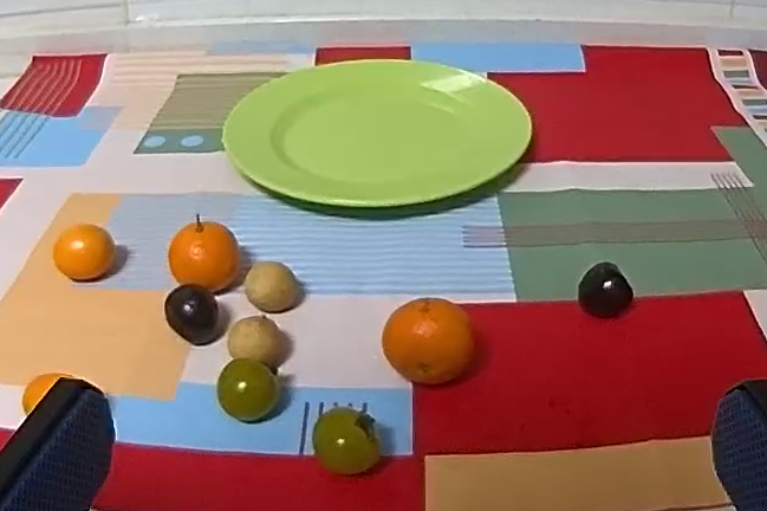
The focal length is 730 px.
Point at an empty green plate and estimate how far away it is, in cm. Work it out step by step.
Location: (378, 131)
Endpoints: (221, 135), (533, 135)
Span in pixels = 533 - 221 = 312 px
True span ≈ 21.8 cm
Depth = focal length * true span / span in pixels = 730 * 21.8 / 312 = 51.0 cm
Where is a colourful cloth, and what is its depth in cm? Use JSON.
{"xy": [615, 360], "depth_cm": 34.0}
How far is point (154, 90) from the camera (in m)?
0.610
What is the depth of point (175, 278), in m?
0.373
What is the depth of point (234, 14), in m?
0.651
